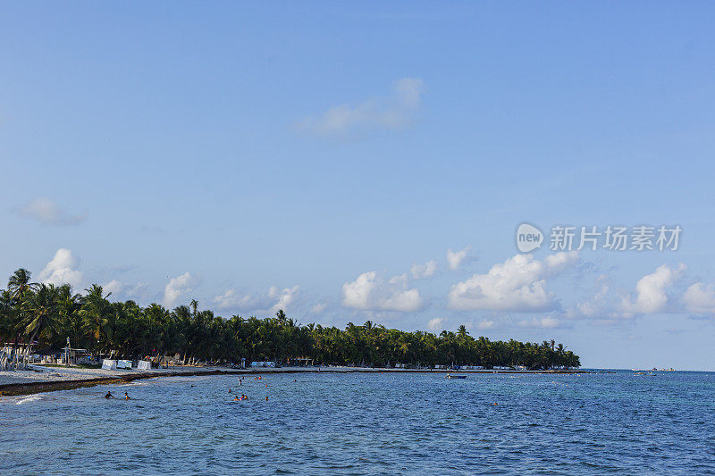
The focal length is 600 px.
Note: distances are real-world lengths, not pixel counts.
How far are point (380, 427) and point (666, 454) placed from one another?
23.7 m

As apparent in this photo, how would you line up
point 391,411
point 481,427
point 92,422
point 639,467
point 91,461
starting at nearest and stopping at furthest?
point 91,461, point 639,467, point 92,422, point 481,427, point 391,411

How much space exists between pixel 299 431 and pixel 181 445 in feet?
40.5

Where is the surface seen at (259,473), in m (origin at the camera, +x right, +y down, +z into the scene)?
(-5.32, 12.84, 32.59)

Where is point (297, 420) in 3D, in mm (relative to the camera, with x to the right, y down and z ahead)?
(-5998, 18127, 59562)

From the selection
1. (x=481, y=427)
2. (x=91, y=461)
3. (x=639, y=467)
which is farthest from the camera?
(x=481, y=427)

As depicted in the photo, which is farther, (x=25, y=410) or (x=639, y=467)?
(x=25, y=410)

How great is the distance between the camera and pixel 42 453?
3453 centimetres

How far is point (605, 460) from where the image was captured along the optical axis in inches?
1660

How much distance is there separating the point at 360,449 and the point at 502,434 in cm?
1858

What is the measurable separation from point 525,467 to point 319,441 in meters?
15.2

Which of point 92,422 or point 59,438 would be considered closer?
point 59,438

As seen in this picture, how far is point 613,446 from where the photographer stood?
49062mm

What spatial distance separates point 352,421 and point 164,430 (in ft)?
65.6

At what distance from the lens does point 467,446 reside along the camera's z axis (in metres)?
45.7

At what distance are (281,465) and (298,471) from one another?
6.50 feet

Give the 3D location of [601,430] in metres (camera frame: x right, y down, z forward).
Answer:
(25.14, 19.84, 61.84)

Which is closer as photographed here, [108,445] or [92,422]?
[108,445]

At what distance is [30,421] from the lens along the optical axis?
4641 centimetres

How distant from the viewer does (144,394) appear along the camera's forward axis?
258 ft

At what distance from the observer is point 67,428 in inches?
1750

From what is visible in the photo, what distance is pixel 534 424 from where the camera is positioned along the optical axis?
211ft

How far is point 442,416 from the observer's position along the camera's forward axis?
6925cm
